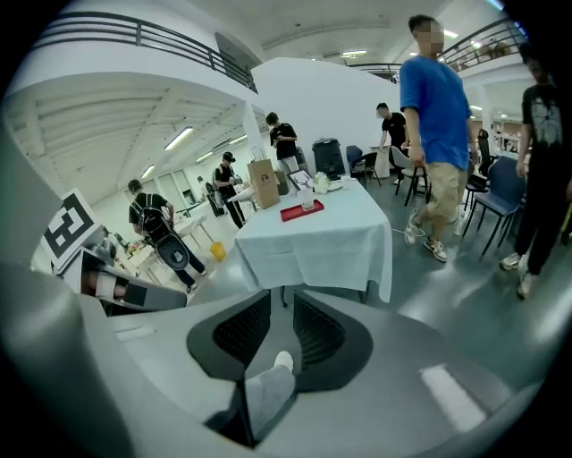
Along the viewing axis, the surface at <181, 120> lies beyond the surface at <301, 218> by 5 ft.
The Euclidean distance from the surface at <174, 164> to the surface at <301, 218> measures 21 ft.
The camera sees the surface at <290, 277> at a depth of 2 ft.
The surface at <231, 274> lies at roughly 5 ft from the camera.
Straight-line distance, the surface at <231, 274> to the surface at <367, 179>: 11 ft.
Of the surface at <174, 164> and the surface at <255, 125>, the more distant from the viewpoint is the surface at <174, 164>.
